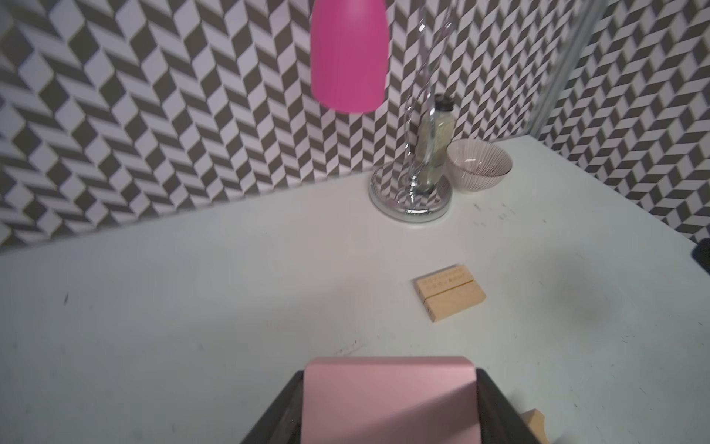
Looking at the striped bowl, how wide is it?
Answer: 11.8 centimetres
